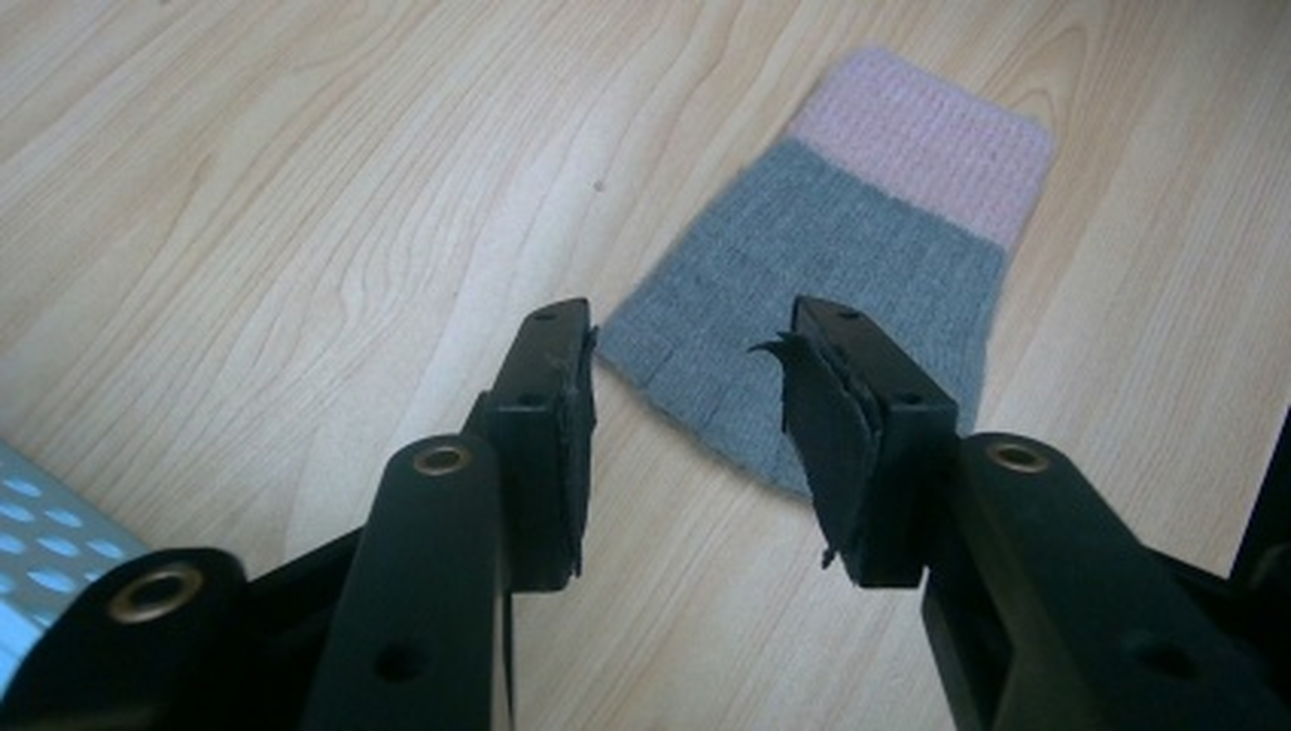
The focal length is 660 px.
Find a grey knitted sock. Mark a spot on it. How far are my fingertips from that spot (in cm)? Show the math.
Where the fingertips would meet: pixel (704, 377), depth ~ 11.2 cm
Grey knitted sock: pixel (872, 217), depth ~ 22.8 cm
Forward = object depth - fingertip depth = 22.8 - 11.2 = 11.6 cm
Right of the fingertips ~ 6.8 cm
Down from the fingertips ~ -5.3 cm
Straight-line distance = sqrt(forward**2 + right**2 + down**2) = sqrt(11.6**2 + 6.8**2 + (-5.3)**2) = 14.5 cm
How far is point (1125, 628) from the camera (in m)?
0.05
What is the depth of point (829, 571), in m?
0.20
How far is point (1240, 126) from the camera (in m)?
0.25
